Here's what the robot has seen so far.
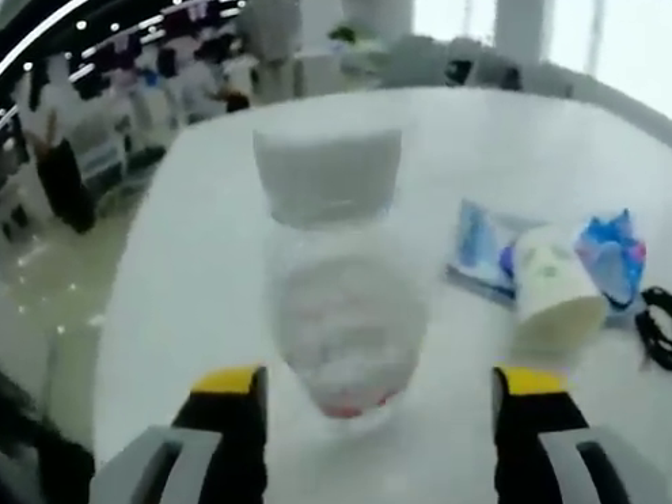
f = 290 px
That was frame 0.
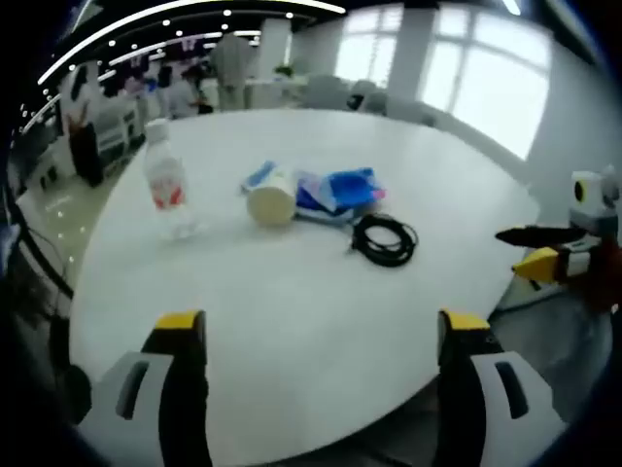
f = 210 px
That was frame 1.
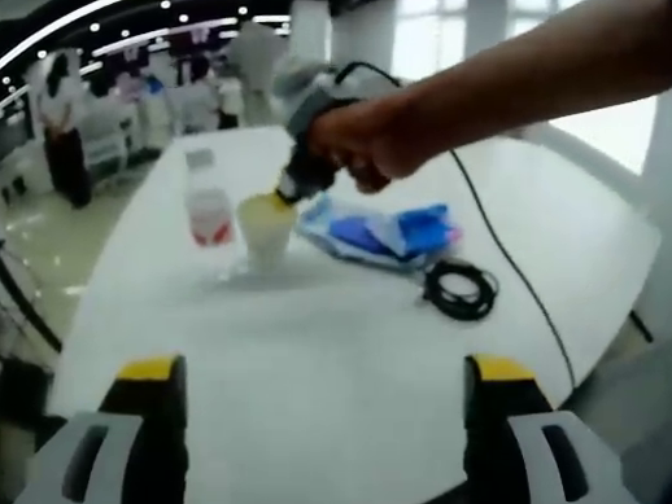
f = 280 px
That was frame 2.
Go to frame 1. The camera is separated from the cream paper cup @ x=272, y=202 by 0.28 metres.
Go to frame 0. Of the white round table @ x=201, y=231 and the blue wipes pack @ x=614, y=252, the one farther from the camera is the white round table.
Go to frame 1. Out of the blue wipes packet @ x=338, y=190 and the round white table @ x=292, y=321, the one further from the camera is the blue wipes packet.
